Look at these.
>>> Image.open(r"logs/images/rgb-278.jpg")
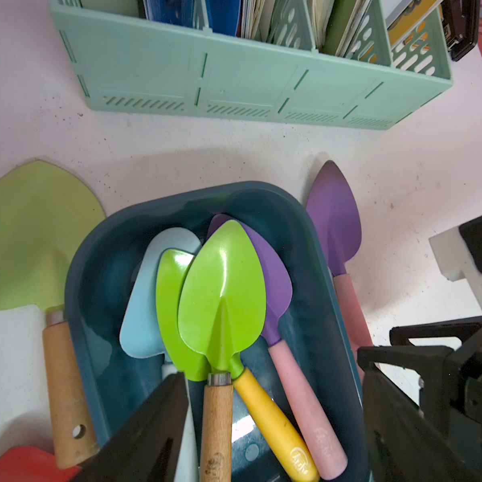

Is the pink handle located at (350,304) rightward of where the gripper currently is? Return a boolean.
true
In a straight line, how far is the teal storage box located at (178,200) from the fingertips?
12.5 centimeters in a straight line.
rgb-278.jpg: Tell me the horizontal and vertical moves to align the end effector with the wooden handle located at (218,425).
Shift it 3.9 centimeters to the left and 11.4 centimeters down.
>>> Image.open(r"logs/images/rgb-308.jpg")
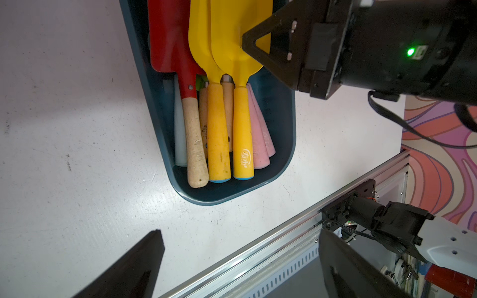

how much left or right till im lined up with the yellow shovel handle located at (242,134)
Probably 0.4 centimeters to the right.
